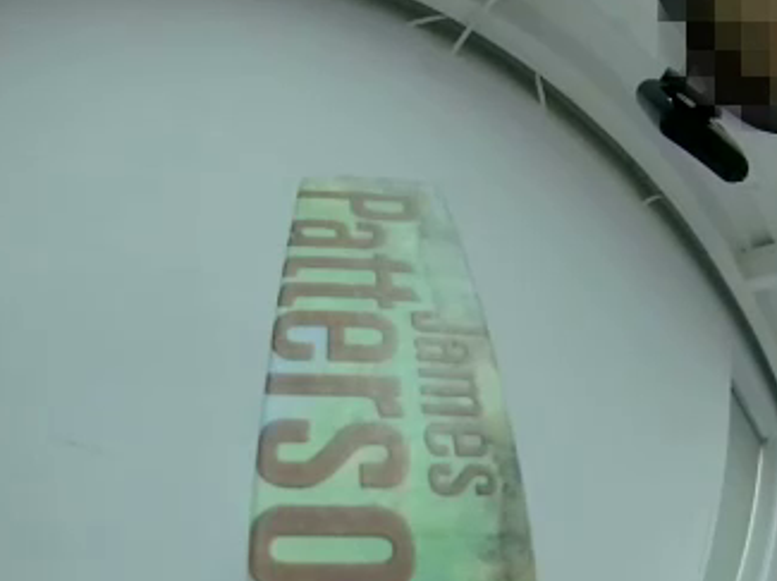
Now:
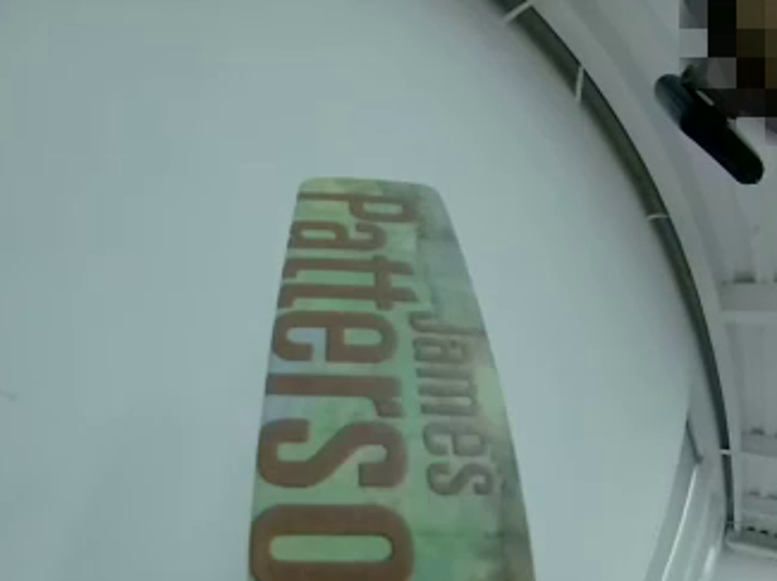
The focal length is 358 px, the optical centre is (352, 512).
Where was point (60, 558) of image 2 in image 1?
[137, 557]
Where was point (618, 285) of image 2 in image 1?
[618, 277]
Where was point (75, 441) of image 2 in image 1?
[144, 476]
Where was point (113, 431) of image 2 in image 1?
[169, 468]
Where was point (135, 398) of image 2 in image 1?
[182, 443]
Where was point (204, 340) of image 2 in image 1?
[227, 398]
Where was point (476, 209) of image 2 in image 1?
hidden
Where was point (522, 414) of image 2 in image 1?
[518, 418]
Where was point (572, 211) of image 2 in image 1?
[553, 218]
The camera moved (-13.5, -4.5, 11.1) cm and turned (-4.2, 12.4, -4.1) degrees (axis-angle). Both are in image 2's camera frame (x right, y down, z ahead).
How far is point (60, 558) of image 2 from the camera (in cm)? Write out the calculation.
In image 1: (137, 557)
Lens distortion: too large to triangulate
Estimated depth ≈ 35.7 cm
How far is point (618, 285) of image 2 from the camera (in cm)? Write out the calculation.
In image 1: (618, 277)
Lens distortion: too large to triangulate
Estimated depth ≈ 86.6 cm
